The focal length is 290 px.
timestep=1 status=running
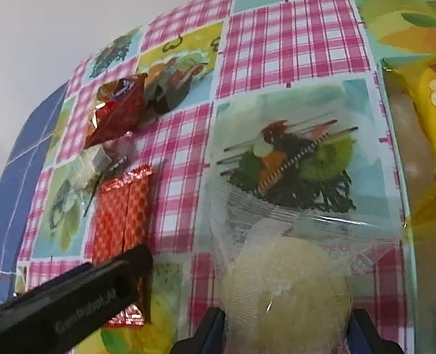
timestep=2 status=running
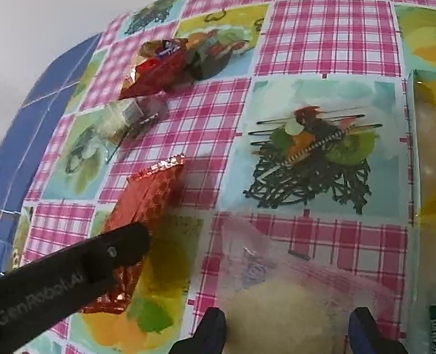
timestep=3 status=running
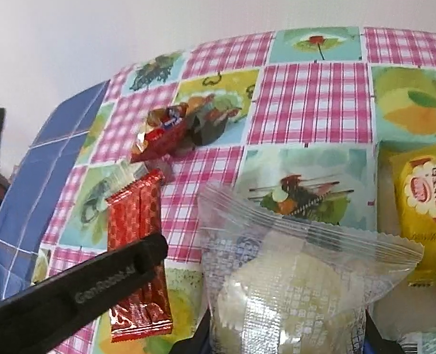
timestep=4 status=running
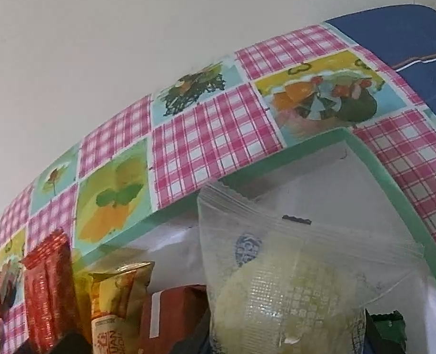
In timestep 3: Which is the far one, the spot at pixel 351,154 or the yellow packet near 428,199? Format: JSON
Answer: {"value": "spot at pixel 351,154"}
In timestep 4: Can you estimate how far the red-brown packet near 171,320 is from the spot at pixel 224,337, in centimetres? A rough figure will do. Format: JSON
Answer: {"value_cm": 8}
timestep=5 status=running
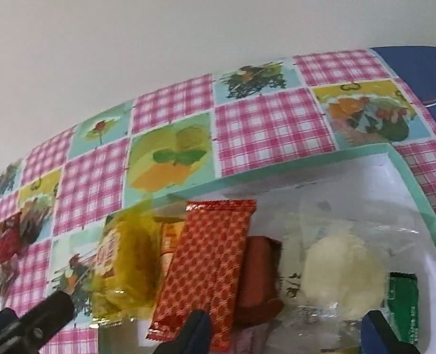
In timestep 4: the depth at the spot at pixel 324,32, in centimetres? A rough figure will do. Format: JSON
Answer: {"value_cm": 33}
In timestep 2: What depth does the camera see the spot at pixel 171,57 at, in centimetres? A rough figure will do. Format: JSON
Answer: {"value_cm": 24}
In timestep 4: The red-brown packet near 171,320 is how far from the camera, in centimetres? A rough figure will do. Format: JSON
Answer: {"value_cm": 15}
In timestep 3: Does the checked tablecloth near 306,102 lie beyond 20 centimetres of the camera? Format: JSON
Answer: {"value": true}
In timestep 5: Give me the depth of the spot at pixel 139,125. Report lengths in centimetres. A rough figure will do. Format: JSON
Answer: {"value_cm": 41}
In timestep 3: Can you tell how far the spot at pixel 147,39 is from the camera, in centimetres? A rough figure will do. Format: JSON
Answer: {"value_cm": 46}
